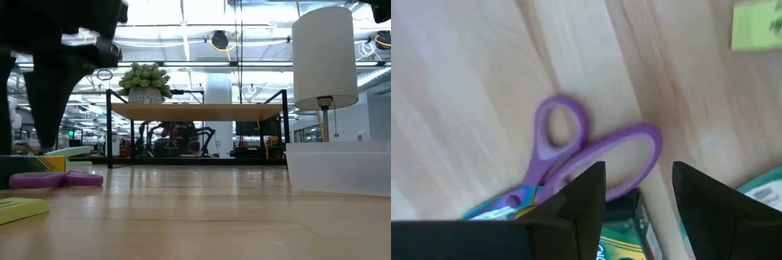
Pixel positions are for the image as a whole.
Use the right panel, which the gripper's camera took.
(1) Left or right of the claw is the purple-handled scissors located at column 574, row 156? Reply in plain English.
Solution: The lateral correction needed for the purple-handled scissors located at column 574, row 156 is to the left.
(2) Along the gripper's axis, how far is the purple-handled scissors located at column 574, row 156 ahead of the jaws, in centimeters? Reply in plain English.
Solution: The gripper's remaining advance to be level with the purple-handled scissors located at column 574, row 156 is 3.2 centimeters.
